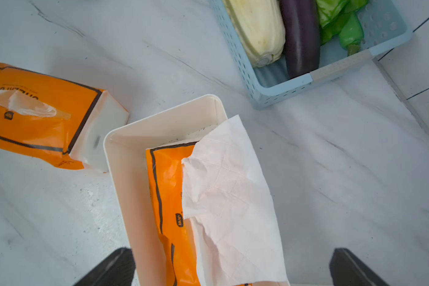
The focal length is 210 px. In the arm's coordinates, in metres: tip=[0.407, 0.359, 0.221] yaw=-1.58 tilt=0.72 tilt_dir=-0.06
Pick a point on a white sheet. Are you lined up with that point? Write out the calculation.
White sheet: pixel (229, 200)
Going straight down, the gripper lands at: (228, 228)
Offset right in the image ≈ 0.001 m
Offset up in the image ≈ 0.024 m
Image right, in the arm's axes = (cos(yaw), sin(yaw)) = (cos(-1.58), sin(-1.58)) = (-0.009, -1.000)
Image up, in the arm's axes = (-sin(yaw), cos(yaw)) = (1.000, -0.009)
Move = offset right × image right + offset up × image up = 0.001 × (-0.009, -1.000) + 0.024 × (1.000, -0.009) = (0.024, -0.001) m
Goal = tip + move = (0.407, 0.359) + (0.024, -0.001) = (0.431, 0.358) m
Distance to move = √(0.024² + (-0.001)²) = 0.024 m
Lined up (within 0.02 m)? 0.024 ≥ 0.02, so no
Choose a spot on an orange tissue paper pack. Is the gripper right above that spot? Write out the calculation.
Orange tissue paper pack: pixel (168, 207)
Going straight down, the gripper lands at: (228, 228)
Offset right in the image ≈ -0.061 m
Offset up in the image ≈ 0.017 m
Image right, in the arm's axes = (cos(yaw), sin(yaw)) = (cos(-1.58), sin(-1.58)) = (-0.009, -1.000)
Image up, in the arm's axes = (-sin(yaw), cos(yaw)) = (1.000, -0.009)
Move = offset right × image right + offset up × image up = -0.061 × (-0.009, -1.000) + 0.017 × (1.000, -0.009) = (0.018, 0.061) m
Goal = tip + move = (0.407, 0.359) + (0.018, 0.061) = (0.425, 0.420) m
Distance to move = √(0.018² + 0.061²) = 0.064 m
Lined up (within 0.02 m)? 0.064 ≥ 0.02, so no
